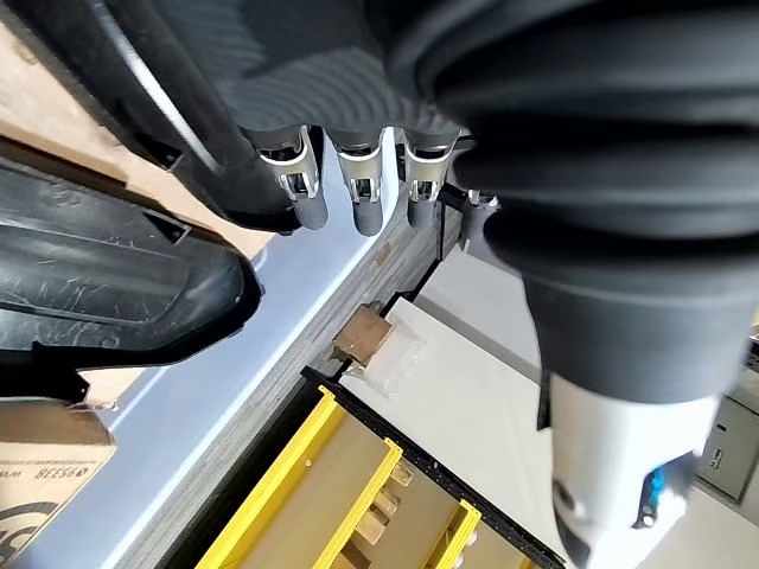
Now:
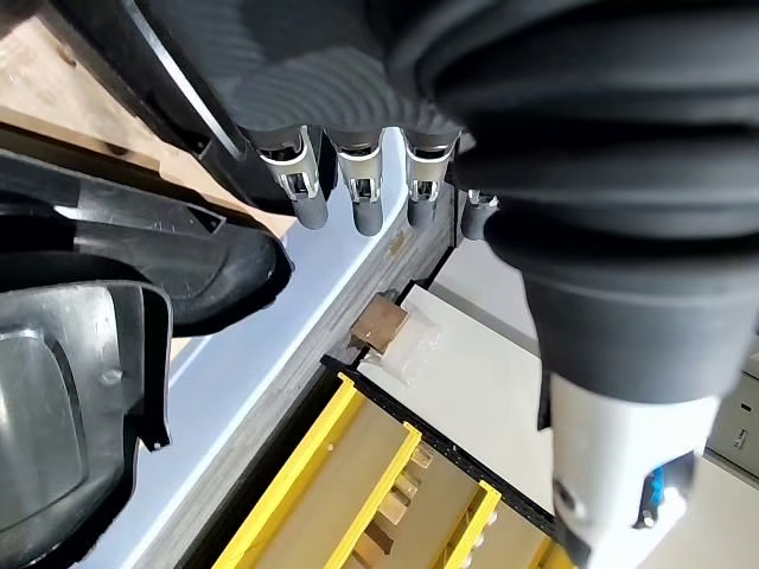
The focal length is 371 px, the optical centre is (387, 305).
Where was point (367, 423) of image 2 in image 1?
[347, 438]
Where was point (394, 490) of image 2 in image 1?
[372, 508]
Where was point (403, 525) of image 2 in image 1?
[381, 545]
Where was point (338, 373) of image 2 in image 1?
[319, 386]
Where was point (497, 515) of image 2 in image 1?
[477, 535]
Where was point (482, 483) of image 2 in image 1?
[462, 502]
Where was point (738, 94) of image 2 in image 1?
on the gripper
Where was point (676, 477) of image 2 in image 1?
on the gripper
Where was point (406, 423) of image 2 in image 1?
[387, 439]
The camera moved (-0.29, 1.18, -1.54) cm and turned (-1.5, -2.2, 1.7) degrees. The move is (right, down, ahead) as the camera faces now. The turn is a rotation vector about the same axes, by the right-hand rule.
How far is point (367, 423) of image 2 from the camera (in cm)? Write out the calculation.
Match in image 1: (347, 438)
Lens distortion: small
Corrected for the turn = (347, 438) rotated by (1.5, 2.2, -1.7) degrees = (365, 428)
Disparity in y = 428 - 423 = 5 px, too small to triangulate
Depth by eye ≈ 151.8 cm
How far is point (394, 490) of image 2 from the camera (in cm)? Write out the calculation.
Match in image 1: (372, 508)
Lens distortion: small
Corrected for the turn = (372, 508) rotated by (1.5, 2.2, -1.7) degrees = (392, 496)
Disparity in y = 496 - 490 = 6 px, too small to triangulate
Depth by eye ≈ 137.4 cm
